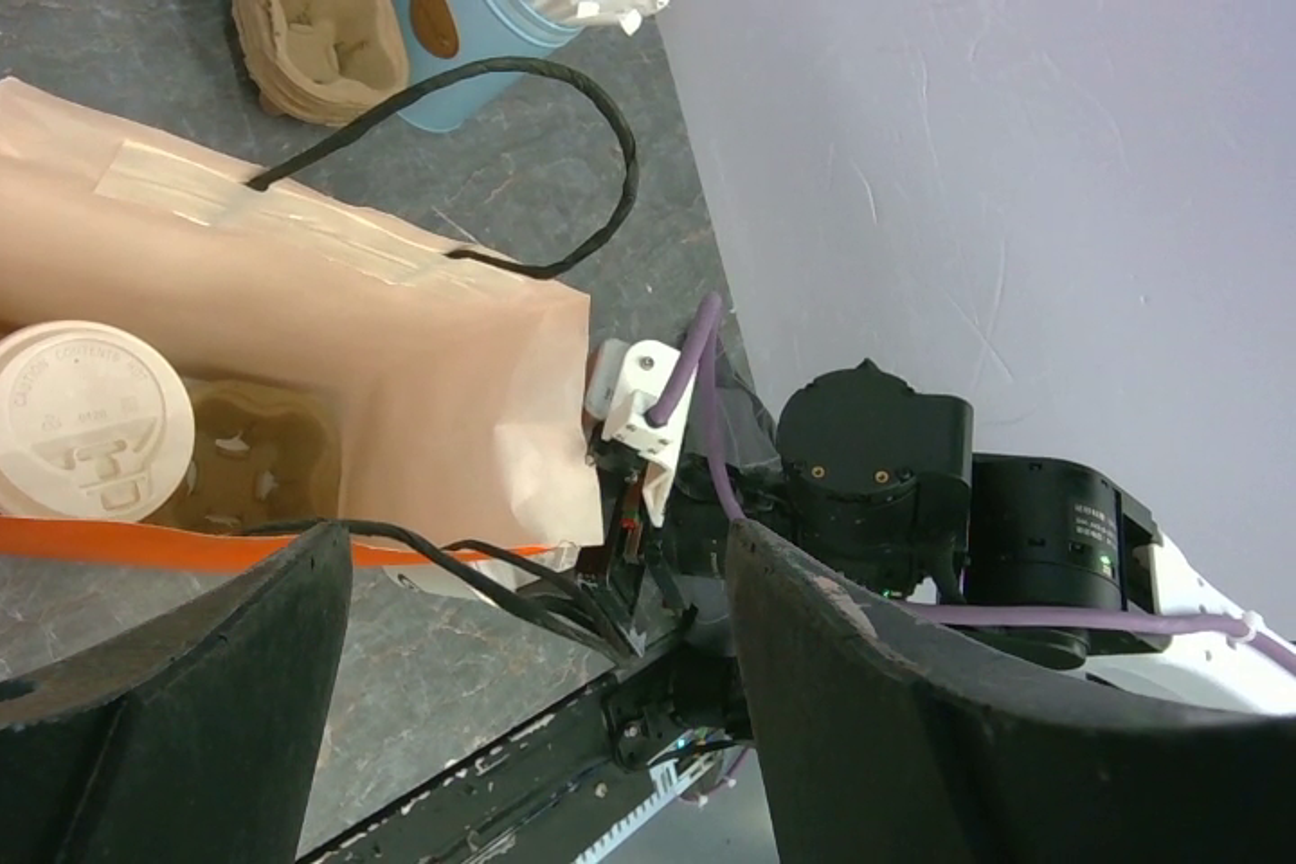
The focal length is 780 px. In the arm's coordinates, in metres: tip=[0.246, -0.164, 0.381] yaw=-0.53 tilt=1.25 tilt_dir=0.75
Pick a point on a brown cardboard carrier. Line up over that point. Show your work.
Brown cardboard carrier: pixel (270, 472)
Spot straight below the gripper: (93, 605)
Error right in the image: about 0.082 m
Error up in the image: about 0.082 m
Image right, in the arm's axes = (cos(yaw), sin(yaw)) = (cos(-0.53), sin(-0.53)) = (0.863, -0.506)
Image up, in the arm's axes = (-sin(yaw), cos(yaw)) = (0.506, 0.863)
Move = error right * image right + error up * image up = 0.082 * (0.863, -0.506) + 0.082 * (0.506, 0.863) = (0.112, 0.029) m
Goal = tip + move = (0.246, -0.164) + (0.112, 0.029) = (0.358, -0.135) m
Distance to move = sqrt(0.112^2 + 0.029^2) = 0.116 m
Lined up to begin with (within 0.02 m)? 0.116 >= 0.02, so no
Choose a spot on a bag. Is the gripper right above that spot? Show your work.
Bag: pixel (310, 306)
Spot straight below the gripper: (93, 605)
Error right in the image: about 0.035 m
Error up in the image: about 0.126 m
Image right, in the arm's axes = (cos(yaw), sin(yaw)) = (cos(-0.53), sin(-0.53)) = (0.863, -0.506)
Image up, in the arm's axes = (-sin(yaw), cos(yaw)) = (0.506, 0.863)
Move = error right * image right + error up * image up = 0.035 * (0.863, -0.506) + 0.126 * (0.506, 0.863) = (0.094, 0.091) m
Goal = tip + move = (0.246, -0.164) + (0.094, 0.091) = (0.340, -0.073) m
Distance to move = sqrt(0.094^2 + 0.091^2) = 0.131 m
Lined up (within 0.02 m)? 0.131 >= 0.02, so no
